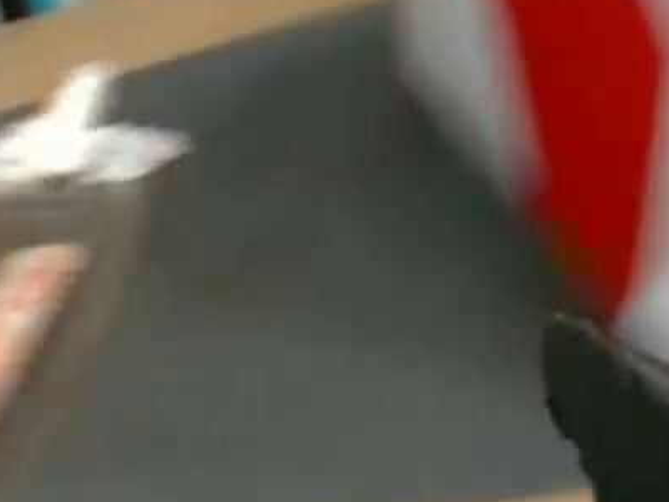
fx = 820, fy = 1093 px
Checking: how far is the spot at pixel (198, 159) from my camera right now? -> It's roughly 45.3 cm from the lens.
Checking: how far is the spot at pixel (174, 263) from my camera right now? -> It's roughly 37.2 cm from the lens.
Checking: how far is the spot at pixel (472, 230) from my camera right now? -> It's roughly 34.5 cm from the lens.
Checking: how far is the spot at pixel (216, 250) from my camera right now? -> It's roughly 37.5 cm from the lens.
